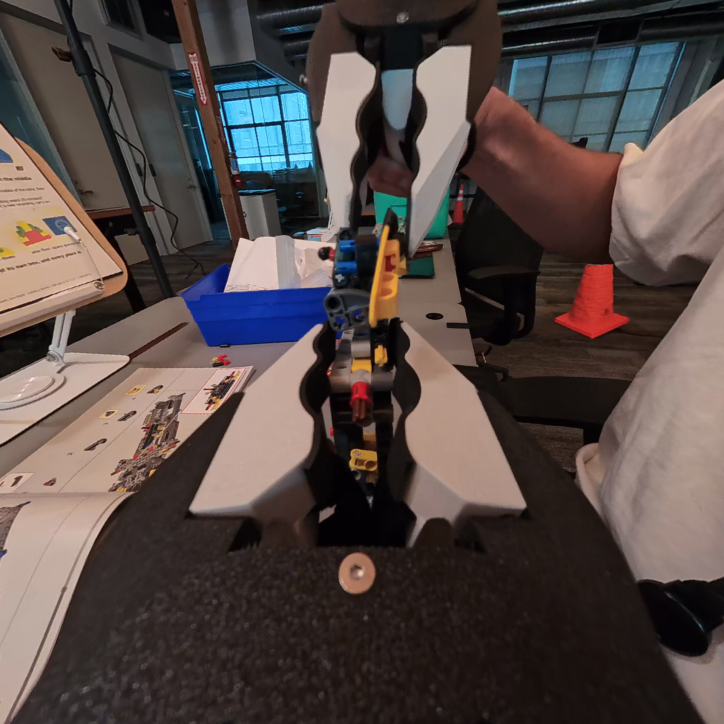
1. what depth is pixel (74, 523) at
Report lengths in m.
It's 0.223 meters away.
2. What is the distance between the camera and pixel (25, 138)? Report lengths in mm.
I'd say 3084 millimeters.
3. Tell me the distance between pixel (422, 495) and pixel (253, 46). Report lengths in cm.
637.9 centimeters or so.
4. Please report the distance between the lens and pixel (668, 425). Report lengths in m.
Its depth is about 0.195 meters.
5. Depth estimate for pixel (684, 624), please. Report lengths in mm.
152 millimeters.
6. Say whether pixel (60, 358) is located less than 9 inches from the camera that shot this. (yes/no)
No.
